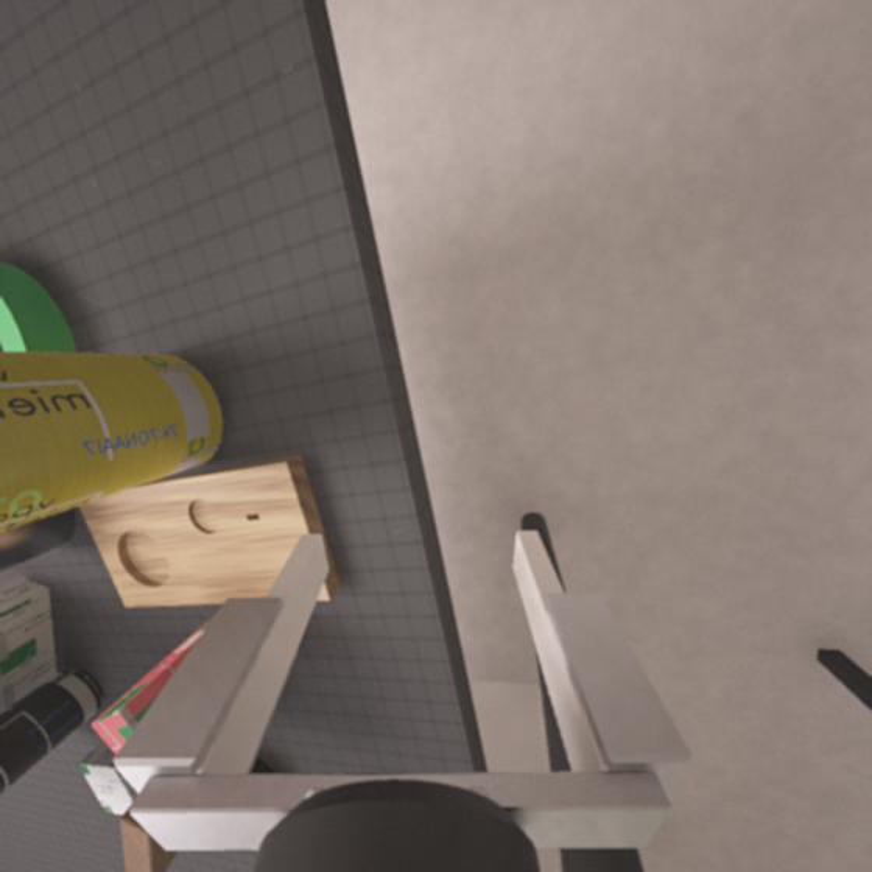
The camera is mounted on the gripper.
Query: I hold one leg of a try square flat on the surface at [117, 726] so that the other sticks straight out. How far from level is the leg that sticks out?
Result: 90°.
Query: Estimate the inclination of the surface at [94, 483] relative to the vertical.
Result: 1°.
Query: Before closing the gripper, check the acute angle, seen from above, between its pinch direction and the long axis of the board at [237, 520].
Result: 11°.
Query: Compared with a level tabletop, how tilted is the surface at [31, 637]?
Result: 90°.
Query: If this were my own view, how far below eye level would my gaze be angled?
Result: 72°.
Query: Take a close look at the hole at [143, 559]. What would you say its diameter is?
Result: 5 centimeters.
